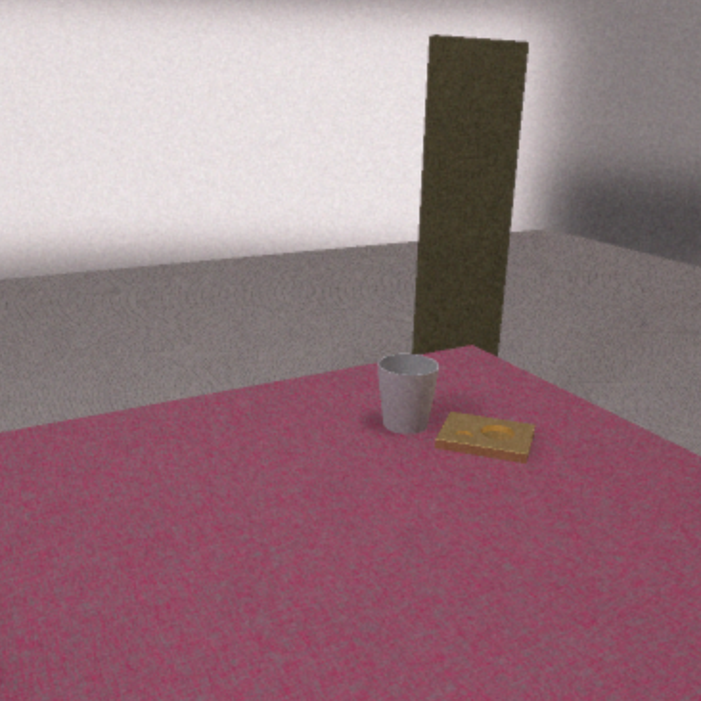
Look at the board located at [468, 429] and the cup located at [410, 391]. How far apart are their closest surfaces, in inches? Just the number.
0.7
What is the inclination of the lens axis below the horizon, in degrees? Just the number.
20
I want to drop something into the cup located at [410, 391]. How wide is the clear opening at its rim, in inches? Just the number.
2.5
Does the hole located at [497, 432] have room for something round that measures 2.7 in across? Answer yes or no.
no
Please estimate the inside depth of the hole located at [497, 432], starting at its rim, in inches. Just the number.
0.3
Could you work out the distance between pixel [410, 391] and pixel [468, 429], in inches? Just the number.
3.0
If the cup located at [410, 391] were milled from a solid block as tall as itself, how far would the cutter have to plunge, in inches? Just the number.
2.6
